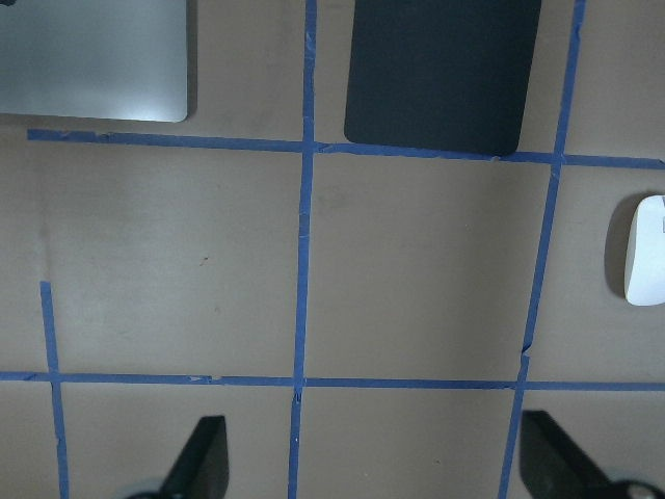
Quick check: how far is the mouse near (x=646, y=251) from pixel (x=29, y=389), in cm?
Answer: 63.0 cm.
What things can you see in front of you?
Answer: I can see a silver-grey panel, a flat black rectangular item, a white mouse-like object, blue tape lines and the dark tips of my gripper.
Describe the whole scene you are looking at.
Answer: You are looking down at a beige surface divided into a grid by strips of blue tape. A silver-grey panel and a flat black item with rounded corners sit along the top, and a white object that looks like a computer mouse is at the right edge. The dark tips of your gripper show at the bottom, and the middle cells of the grid are empty.
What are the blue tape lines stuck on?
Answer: On the beige surface
